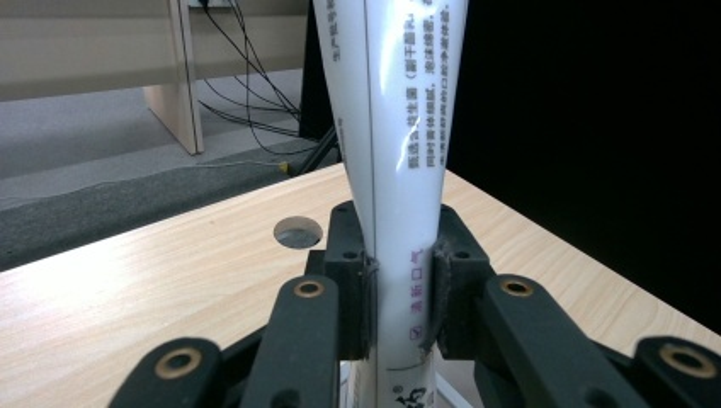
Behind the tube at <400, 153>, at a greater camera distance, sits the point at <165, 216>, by 121 cm.
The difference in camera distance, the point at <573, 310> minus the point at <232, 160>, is -125 cm.
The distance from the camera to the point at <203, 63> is 142 cm.
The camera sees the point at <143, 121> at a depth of 176 cm.
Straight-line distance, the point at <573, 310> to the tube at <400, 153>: 35 cm.
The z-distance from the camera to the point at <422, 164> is 8 cm.
